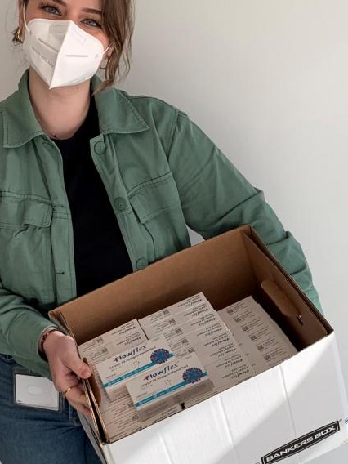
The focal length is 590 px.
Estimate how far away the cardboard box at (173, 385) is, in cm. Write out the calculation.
Edge pixels: (132, 404), (205, 368)
Real size ≈ 13.7 cm
Size in the image = √((205 - 132)² + (404 - 368)²) = 81 px
Depth = focal length × real size / size in the image = 590 × 13.7 / 81 = 99.8 cm
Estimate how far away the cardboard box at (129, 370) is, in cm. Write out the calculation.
Edge pixels: (101, 384), (165, 339)
Real size ≈ 13.5 cm
Size in the image = √((165 - 101)² + (384 - 339)²) = 78 px
Depth = focal length × real size / size in the image = 590 × 13.5 / 78 = 102.1 cm
